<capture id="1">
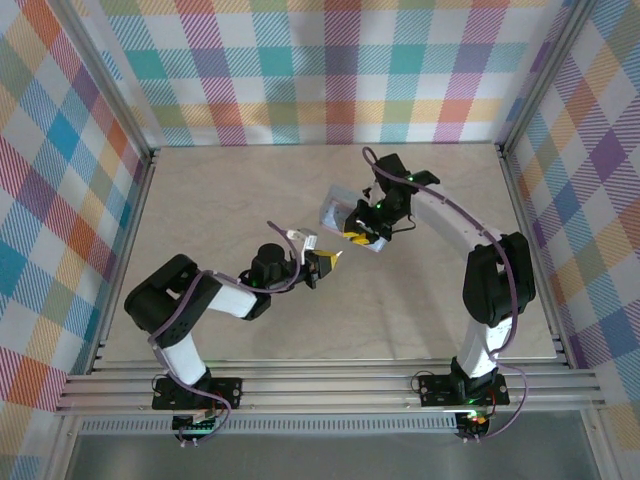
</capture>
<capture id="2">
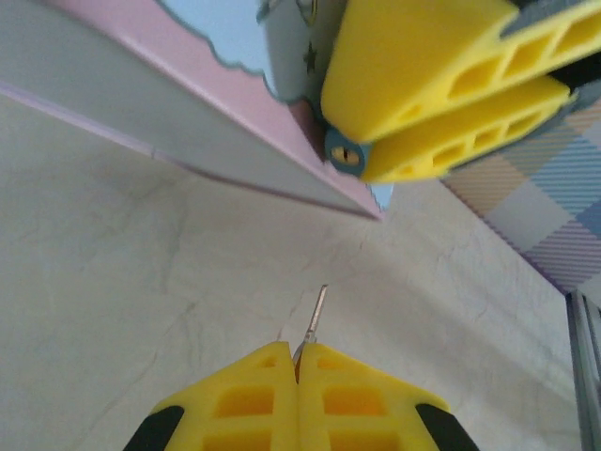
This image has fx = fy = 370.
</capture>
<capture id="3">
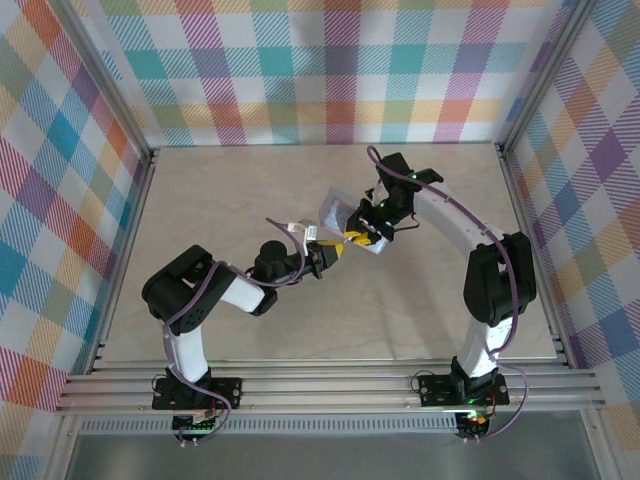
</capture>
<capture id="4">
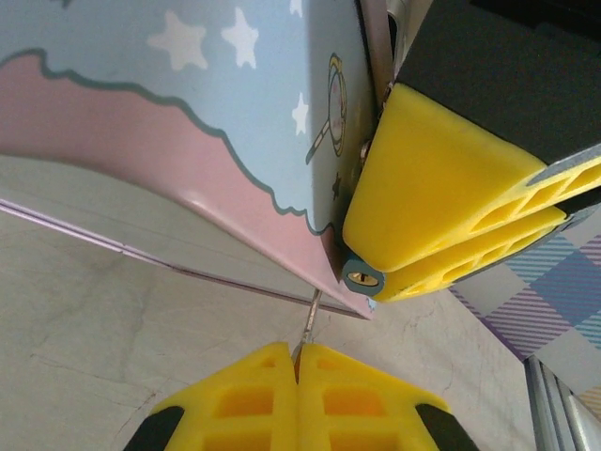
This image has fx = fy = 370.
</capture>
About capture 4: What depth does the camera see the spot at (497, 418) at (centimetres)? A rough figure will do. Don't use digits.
Thirty-eight centimetres.
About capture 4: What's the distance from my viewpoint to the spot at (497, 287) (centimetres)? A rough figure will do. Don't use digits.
Sixty-one centimetres.
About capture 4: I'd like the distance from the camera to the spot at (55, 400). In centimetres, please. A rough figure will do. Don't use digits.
Sixteen centimetres.
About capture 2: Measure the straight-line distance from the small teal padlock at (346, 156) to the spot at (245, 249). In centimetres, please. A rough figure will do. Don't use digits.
Sixteen centimetres.
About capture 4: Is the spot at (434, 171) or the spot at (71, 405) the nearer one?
The spot at (434, 171).
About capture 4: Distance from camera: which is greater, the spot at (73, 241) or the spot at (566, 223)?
The spot at (73, 241).
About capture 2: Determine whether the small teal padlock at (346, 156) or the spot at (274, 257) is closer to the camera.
The small teal padlock at (346, 156).
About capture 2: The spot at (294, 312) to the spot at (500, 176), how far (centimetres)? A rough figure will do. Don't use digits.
Fifty centimetres.
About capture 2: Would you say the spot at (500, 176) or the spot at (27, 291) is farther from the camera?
The spot at (500, 176).
